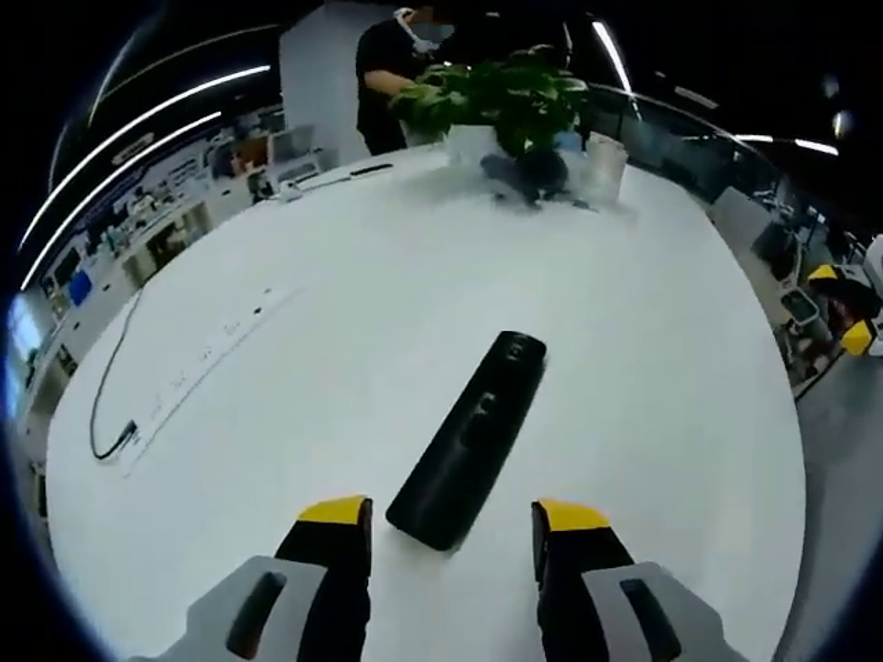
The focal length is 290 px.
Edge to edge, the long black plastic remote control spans 4 cm.
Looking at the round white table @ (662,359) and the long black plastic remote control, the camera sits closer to the long black plastic remote control.
